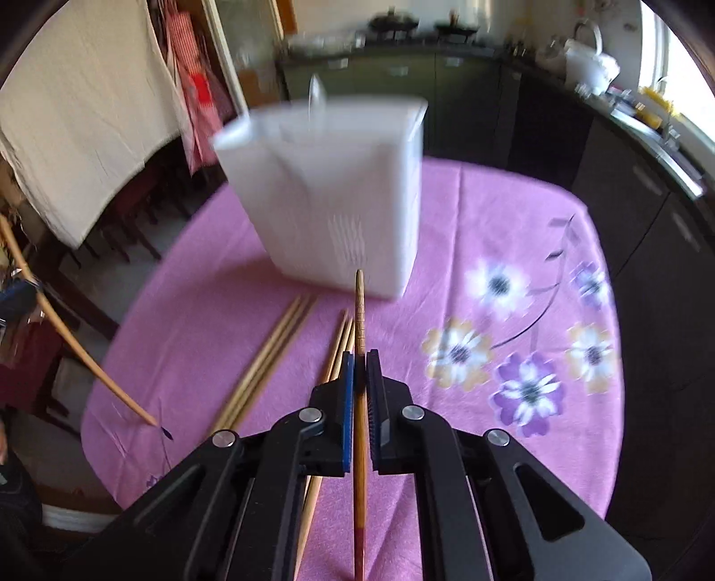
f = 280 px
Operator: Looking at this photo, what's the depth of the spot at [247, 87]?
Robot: 92.1 cm
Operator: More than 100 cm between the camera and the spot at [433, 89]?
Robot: yep
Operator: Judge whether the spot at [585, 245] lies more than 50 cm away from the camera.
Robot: nope
